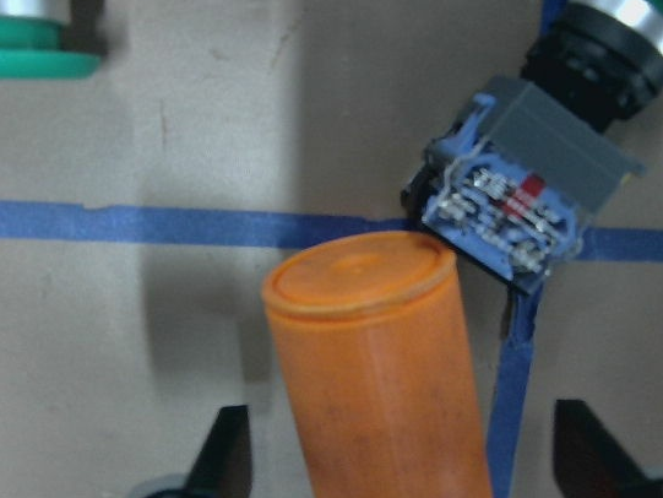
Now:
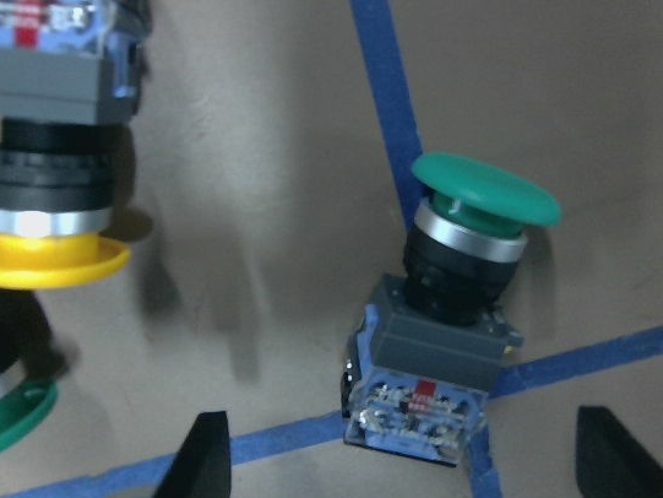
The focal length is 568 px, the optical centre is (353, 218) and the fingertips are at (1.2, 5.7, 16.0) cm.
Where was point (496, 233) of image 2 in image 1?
out of view
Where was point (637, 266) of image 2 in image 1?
out of view
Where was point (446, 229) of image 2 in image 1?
[622, 1]
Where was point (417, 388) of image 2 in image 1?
[525, 182]
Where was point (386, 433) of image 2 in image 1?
[468, 231]
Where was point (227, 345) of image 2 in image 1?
[298, 100]
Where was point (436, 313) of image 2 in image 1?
[572, 105]
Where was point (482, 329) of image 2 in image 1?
[613, 138]
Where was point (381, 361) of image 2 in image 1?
[501, 134]
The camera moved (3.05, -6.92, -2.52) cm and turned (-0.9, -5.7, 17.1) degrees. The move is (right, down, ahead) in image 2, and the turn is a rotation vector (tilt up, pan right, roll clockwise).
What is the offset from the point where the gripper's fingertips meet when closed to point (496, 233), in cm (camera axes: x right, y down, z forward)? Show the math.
Same point in image 1: out of view, so can't triangulate
Depth ≈ 14.2 cm
Right of the camera = (x - centre x) · depth / focal length = (496 - 353) · 14.2 / 568 = 3.6 cm
Down from the camera = (y - centre y) · depth / focal length = (233 - 218) · 14.2 / 568 = 0.4 cm
Offset = (right, down, depth) - fingertips = (3.6, 0.4, 14.2) - (1.2, 5.7, 16.0) = (2.4, -5.3, -1.8) cm
Between the fingers? no
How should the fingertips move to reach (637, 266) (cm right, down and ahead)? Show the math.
Same point in image 1: out of view, so can't triangulate
Depth ≈ 17.6 cm
Right of the camera = (x - centre x) · depth / focal length = (637 - 353) · 17.6 / 568 = 8.8 cm
Down from the camera = (y - centre y) · depth / focal length = (266 - 218) · 17.6 / 568 = 1.5 cm
Offset = (right, down, depth) - fingertips = (8.8, 1.5, 17.6) - (1.2, 5.7, 16.0) = (7.6, -4.2, 1.6) cm
Between the fingers? no
